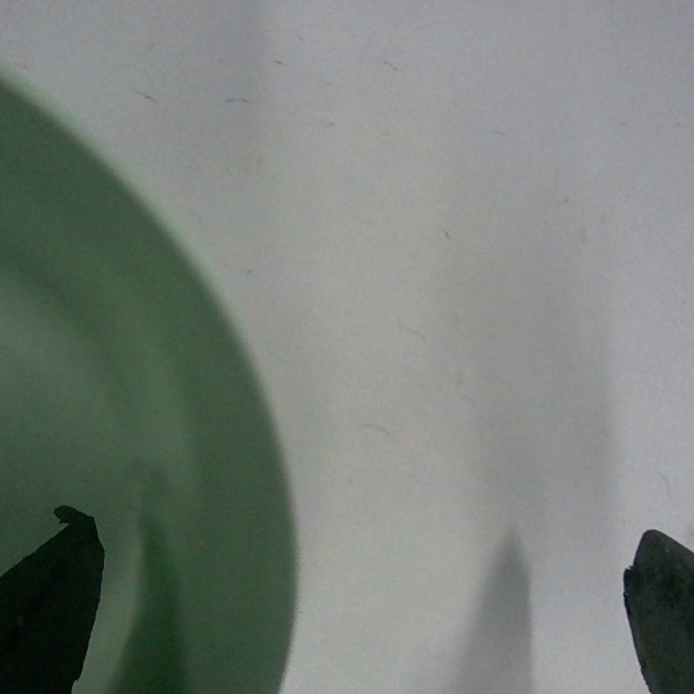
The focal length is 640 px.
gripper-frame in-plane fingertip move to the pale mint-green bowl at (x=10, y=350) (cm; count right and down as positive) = [-5.4, -2.9]
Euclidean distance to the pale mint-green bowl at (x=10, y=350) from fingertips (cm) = 6.2
